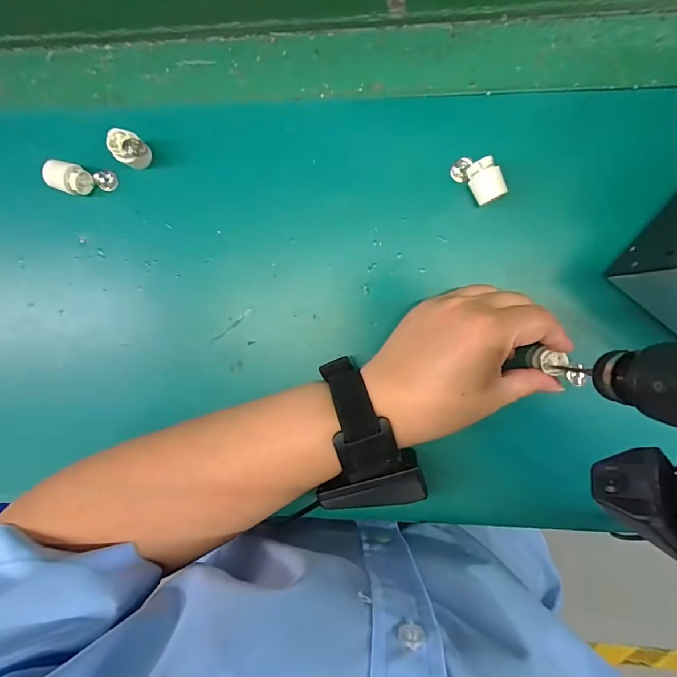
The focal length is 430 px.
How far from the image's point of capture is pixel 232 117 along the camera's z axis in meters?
0.316

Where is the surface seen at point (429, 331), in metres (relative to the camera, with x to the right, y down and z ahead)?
(0.054, -0.004, 0.252)

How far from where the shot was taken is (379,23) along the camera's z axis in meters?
0.308

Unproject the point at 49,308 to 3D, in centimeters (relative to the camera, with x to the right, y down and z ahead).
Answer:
(-22.2, -2.3, 32.8)

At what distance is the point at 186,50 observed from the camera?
317 mm

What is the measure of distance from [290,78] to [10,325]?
0.282 metres

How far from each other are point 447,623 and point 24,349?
354mm

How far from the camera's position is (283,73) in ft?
1.017

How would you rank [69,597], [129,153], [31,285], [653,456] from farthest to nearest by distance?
[31,285]
[129,153]
[69,597]
[653,456]

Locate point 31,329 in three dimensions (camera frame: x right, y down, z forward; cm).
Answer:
(-23.7, -0.7, 32.9)

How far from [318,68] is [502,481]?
326mm

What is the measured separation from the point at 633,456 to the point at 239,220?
0.277 m

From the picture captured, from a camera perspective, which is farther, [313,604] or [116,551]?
[116,551]

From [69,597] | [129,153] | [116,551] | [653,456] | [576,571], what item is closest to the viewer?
[653,456]

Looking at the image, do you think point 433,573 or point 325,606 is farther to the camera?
point 433,573

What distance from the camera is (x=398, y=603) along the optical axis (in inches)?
7.99

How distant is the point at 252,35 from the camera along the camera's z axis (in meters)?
0.310

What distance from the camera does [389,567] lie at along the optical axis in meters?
0.242

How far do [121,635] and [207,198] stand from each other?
26.9cm

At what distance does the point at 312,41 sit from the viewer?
30.7 centimetres

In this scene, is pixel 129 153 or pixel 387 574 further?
pixel 129 153

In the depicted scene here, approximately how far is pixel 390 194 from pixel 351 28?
0.405ft

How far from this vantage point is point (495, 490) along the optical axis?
0.310 metres
